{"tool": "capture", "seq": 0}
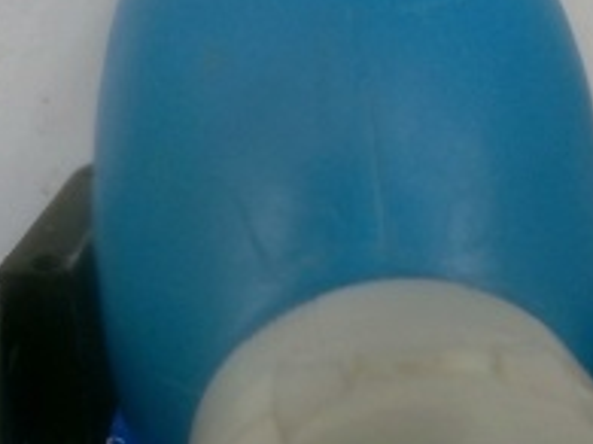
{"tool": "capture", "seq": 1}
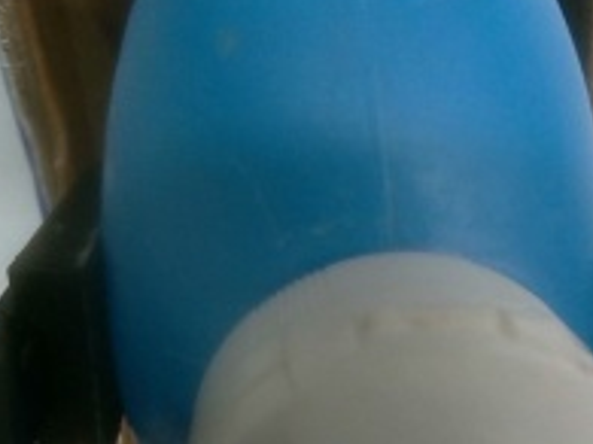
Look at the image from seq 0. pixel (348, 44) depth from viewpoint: 7.3 centimetres
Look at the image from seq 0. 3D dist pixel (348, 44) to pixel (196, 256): 2.9 centimetres
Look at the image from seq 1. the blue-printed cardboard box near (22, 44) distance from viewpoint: 10.4 centimetres
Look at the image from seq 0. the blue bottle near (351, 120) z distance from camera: 7.1 centimetres
